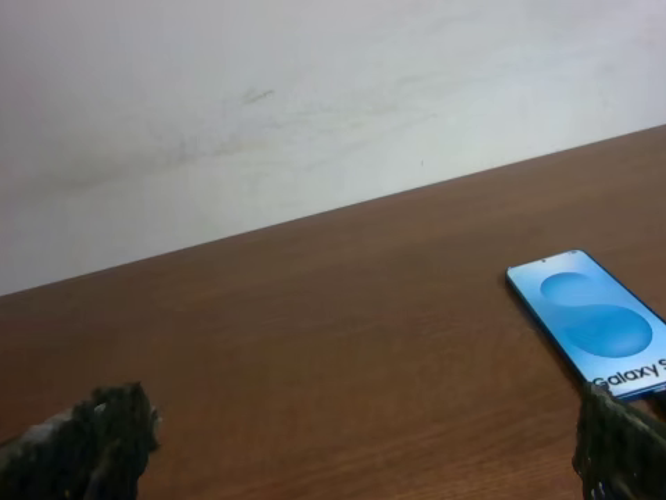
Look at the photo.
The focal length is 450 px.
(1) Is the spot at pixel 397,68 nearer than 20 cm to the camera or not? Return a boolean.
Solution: false
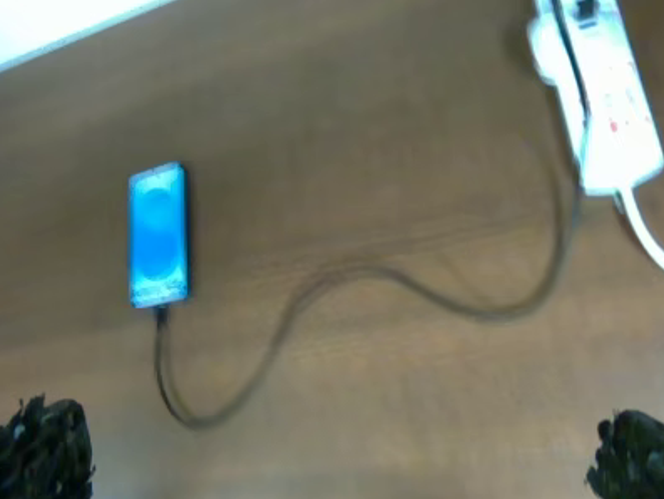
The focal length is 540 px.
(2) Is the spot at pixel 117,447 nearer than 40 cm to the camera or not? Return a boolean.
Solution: false
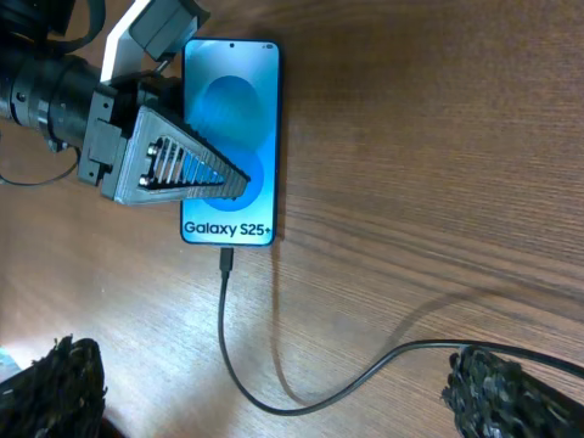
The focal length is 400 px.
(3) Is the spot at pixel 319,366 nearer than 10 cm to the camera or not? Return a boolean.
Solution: false
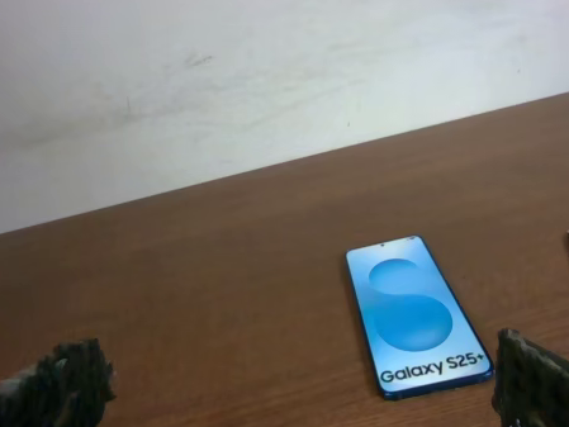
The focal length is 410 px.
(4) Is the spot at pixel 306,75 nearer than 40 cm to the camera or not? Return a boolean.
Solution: false
